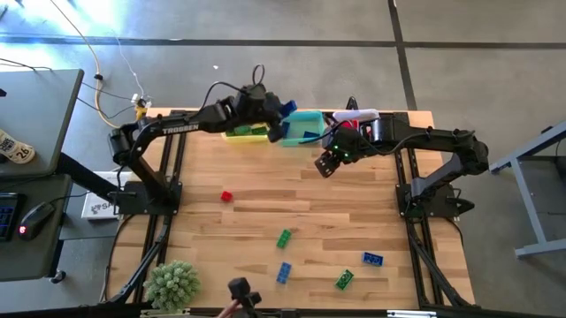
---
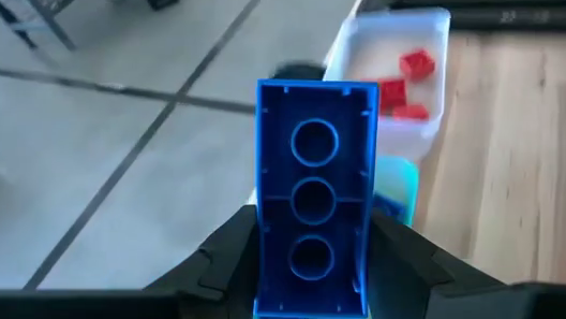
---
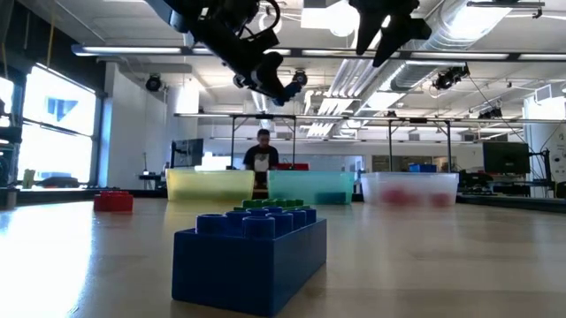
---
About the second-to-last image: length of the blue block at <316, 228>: 0.064 m.
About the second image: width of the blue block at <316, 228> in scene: 0.030 m.
